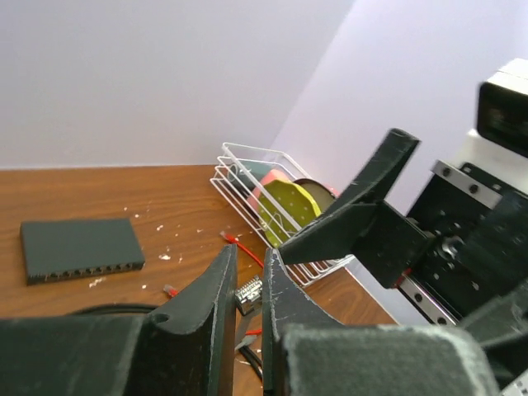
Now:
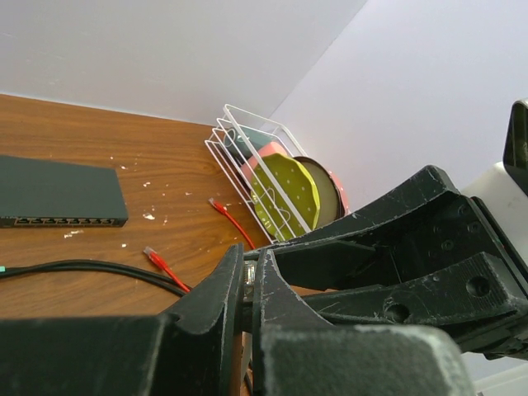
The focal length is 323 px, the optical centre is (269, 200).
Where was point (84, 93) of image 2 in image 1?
[95, 155]
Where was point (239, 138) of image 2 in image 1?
[241, 171]
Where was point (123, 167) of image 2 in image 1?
[136, 216]
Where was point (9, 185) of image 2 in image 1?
[38, 246]
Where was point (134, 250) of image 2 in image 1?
[154, 289]
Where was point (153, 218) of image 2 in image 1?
[168, 258]
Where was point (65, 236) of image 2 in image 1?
[90, 285]
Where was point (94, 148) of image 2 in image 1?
[109, 202]
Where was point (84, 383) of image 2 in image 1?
on the gripper
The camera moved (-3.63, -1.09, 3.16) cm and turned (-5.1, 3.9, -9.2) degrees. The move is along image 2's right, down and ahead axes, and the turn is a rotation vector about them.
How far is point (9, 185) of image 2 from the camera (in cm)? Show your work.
Same point in image 1: (38, 246)
Lens distortion: small
Corrected for the turn = (38, 246) rotated by (5.1, -3.9, 9.2) degrees = (2, 178)
Shift in x = 2 - 9 = -7 px, too small to triangulate
Depth by eye ~ 40.2 cm
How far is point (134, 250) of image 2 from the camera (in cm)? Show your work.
Same point in image 1: (154, 289)
Lens distortion: small
Corrected for the turn = (154, 289) rotated by (5.1, -3.9, 9.2) degrees = (120, 240)
Shift in x = 120 - 134 = -14 px
Pixels from centre = 120 - 269 = -149 px
Depth = (focal length * move right - pixels from centre * move ahead) / shift = (323 * (-3.63) - (-149) * 3.16) / (-14) = (-1172.49 - (-470.84)) / (-14) = -701.65 / (-14) = 50.1 cm
